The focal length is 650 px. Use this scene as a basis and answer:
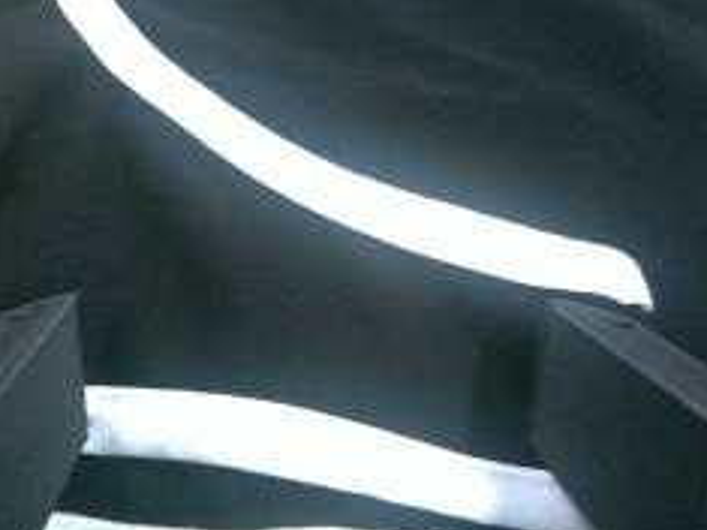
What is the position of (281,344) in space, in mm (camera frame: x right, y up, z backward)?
(-13, -14, -112)

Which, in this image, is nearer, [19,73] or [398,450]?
[398,450]

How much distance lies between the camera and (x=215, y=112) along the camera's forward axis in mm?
135

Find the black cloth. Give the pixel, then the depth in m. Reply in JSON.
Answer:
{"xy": [386, 58], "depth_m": 0.151}

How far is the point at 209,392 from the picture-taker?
107 millimetres

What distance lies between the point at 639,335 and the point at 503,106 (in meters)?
0.075

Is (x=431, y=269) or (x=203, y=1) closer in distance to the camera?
(x=431, y=269)

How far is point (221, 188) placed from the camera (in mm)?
126

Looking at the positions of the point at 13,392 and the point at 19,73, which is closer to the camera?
the point at 13,392

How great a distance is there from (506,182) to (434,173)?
1.4cm

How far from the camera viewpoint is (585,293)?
10.7cm

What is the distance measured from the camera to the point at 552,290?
4.29 inches

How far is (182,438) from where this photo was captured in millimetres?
102

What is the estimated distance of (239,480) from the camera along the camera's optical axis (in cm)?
10.1

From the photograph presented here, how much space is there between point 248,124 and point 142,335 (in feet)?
0.171

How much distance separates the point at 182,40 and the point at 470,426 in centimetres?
10.6

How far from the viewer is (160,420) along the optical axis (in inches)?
3.76

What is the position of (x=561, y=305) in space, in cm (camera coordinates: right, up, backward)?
(2.7, -0.6, -9.3)
